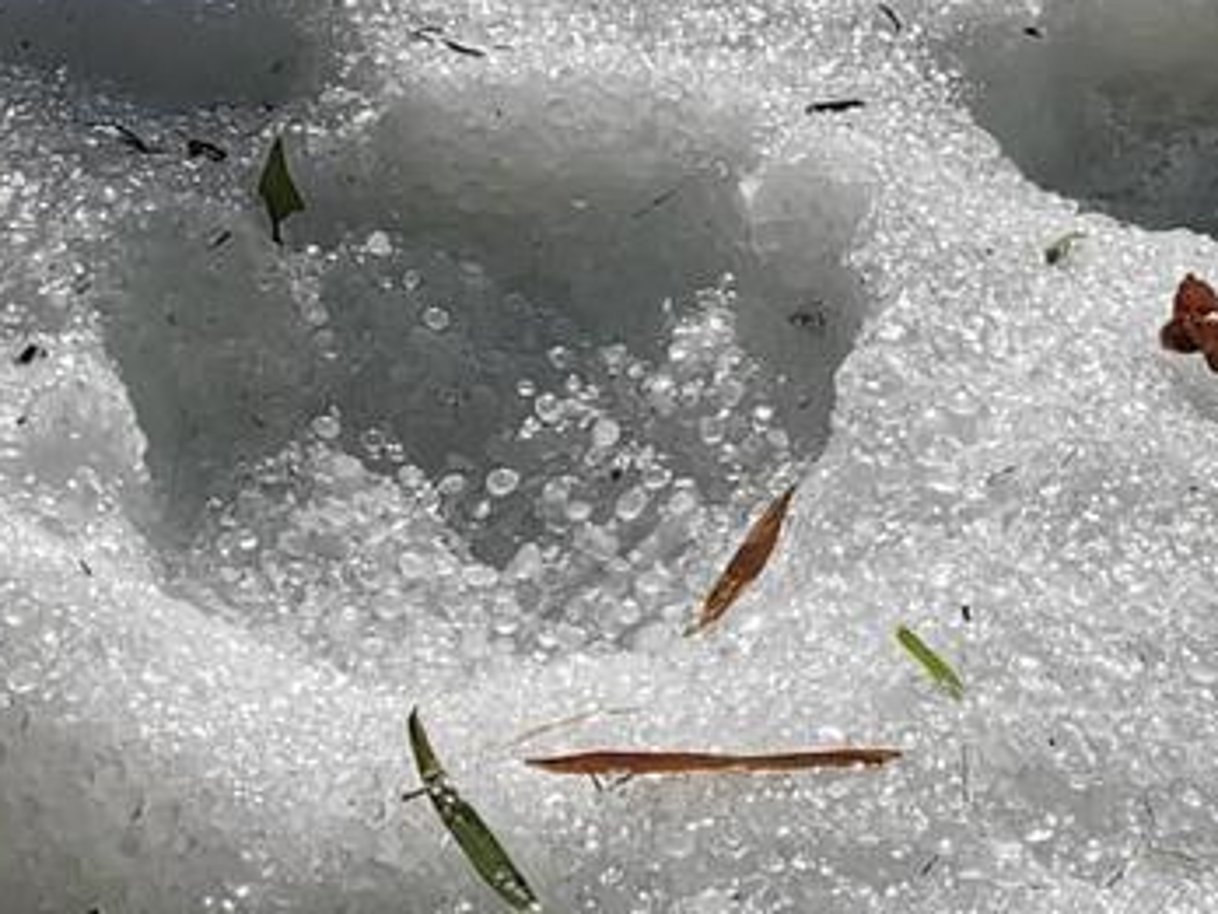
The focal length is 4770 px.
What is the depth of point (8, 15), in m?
1.035
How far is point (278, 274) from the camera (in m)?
0.987
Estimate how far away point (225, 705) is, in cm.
86.5
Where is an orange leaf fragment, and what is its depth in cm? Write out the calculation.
Pixel: (708, 765)
Edge pixels: (526, 765), (901, 754)
Apparent size = √((901 − 526)² + (765 − 754)²) = 375 px
Real size ≈ 6.8 cm
Distance = focal length × real size / apparent size = 4770 × 6.8 / 375 = 86.5 cm
